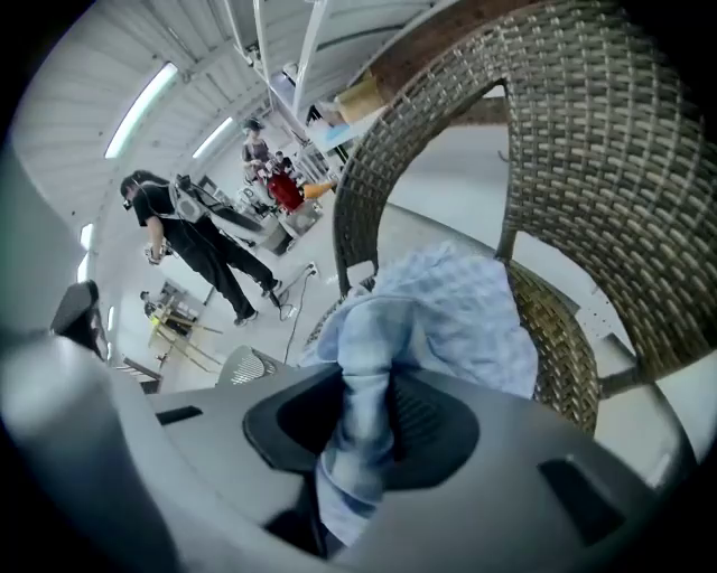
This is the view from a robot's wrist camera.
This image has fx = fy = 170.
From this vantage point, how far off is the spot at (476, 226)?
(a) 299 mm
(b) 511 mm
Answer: b
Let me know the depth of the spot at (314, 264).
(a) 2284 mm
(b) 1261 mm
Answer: b
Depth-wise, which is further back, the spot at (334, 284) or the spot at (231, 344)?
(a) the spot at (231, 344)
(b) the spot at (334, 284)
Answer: a
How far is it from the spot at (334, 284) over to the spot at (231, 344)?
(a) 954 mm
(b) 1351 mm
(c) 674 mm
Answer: b
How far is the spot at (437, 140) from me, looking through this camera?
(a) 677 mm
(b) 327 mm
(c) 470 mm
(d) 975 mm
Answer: d
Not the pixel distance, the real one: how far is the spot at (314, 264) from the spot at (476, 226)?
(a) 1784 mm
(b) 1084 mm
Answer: b
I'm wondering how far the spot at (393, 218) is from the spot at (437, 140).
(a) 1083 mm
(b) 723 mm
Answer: b
